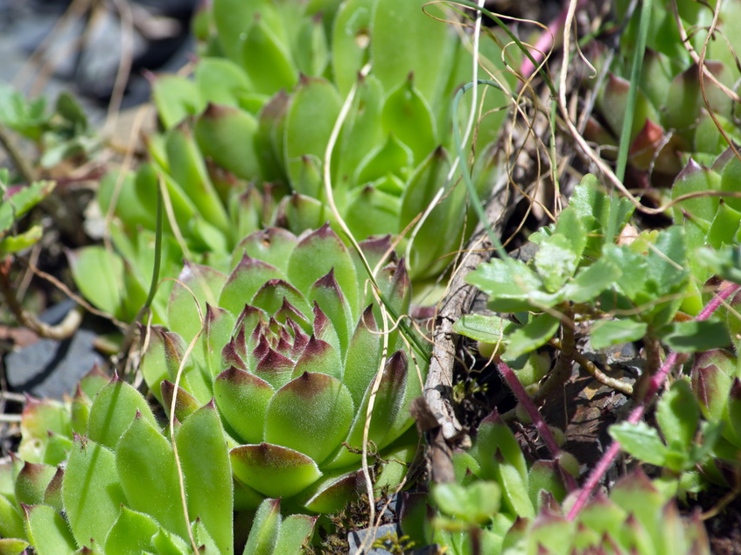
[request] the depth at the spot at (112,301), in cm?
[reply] 27 cm.
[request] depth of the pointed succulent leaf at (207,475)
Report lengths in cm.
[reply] 20 cm.
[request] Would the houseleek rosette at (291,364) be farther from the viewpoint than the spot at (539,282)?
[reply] Yes.
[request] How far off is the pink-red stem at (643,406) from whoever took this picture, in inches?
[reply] 7 in.
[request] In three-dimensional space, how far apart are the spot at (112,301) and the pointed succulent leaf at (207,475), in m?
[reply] 0.08 m.
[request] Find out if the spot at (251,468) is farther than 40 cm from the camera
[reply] No.
